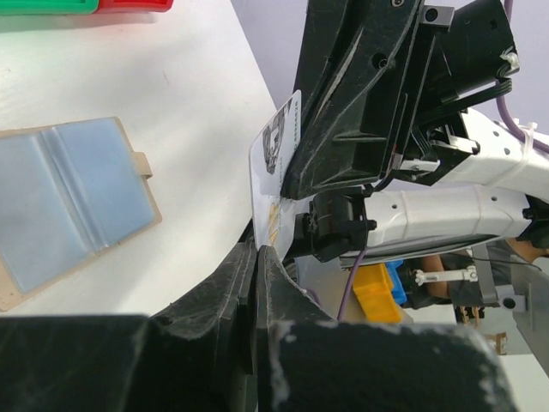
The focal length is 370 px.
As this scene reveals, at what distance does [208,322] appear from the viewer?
0.07m

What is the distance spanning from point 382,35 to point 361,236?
1.014 ft

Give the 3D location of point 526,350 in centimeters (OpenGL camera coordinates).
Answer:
(165.9, -95.4, -243.8)

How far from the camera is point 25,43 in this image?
271 mm

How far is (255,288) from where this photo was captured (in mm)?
108

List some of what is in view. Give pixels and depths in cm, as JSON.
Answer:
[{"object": "white credit card", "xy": [278, 167], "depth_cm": 15.3}]

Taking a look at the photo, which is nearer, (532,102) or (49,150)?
(49,150)

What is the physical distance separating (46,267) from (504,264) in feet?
2.87

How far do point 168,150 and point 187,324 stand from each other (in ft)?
1.14

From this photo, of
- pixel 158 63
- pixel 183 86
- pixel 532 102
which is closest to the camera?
pixel 158 63

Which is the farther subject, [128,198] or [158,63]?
[158,63]

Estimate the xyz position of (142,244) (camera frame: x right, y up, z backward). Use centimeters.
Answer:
(-11.8, -3.4, -33.2)

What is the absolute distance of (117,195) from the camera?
1.011 feet

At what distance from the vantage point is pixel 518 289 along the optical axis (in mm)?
804

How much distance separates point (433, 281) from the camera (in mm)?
927

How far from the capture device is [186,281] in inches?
14.71

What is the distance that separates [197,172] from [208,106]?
4.23 inches

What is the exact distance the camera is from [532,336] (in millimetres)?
763
